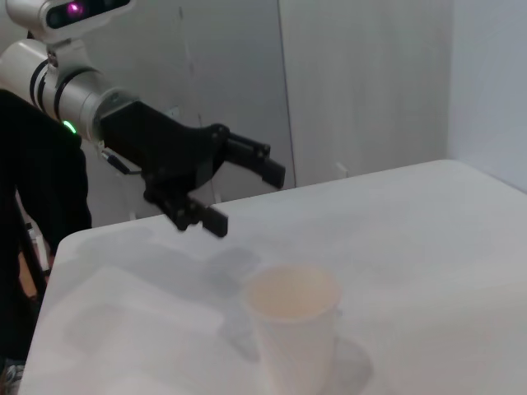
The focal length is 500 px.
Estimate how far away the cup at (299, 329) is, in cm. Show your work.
Physical size: about 6.0 cm
Edge pixels: (254, 329), (335, 329)
Size in the image = 335 - 254 = 81 px
Depth = focal length * physical size / size in the image = 500 * 6.0 / 81 = 37.0 cm
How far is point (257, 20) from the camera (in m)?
1.732
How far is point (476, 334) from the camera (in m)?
0.434
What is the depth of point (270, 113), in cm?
187.0
